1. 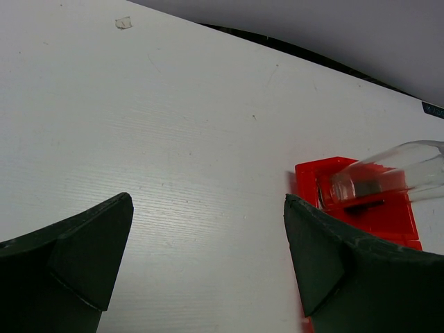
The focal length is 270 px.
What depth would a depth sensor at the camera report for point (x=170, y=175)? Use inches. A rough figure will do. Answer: About 15 inches from the camera.
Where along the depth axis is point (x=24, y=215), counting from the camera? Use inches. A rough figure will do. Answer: Depth: 12 inches.
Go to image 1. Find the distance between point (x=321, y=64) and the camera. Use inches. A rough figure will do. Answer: Its depth is about 24 inches.
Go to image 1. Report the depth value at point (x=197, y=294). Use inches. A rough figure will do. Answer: Around 14 inches.
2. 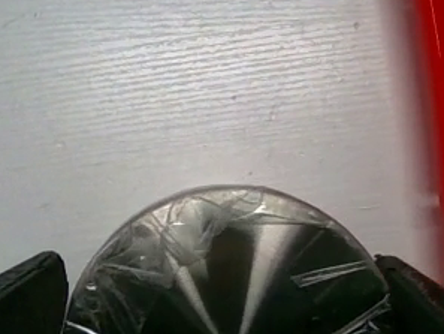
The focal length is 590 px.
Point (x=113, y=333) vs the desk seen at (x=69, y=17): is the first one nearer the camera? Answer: yes
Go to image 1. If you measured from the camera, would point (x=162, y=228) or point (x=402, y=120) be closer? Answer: That's point (x=162, y=228).
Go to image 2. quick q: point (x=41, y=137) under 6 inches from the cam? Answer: no
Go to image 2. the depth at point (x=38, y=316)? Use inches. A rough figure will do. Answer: Its depth is about 5 inches.
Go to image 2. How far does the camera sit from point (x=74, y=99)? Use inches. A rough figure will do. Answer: 10 inches from the camera.
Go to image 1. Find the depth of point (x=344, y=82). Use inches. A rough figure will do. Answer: I'd say 23 inches.
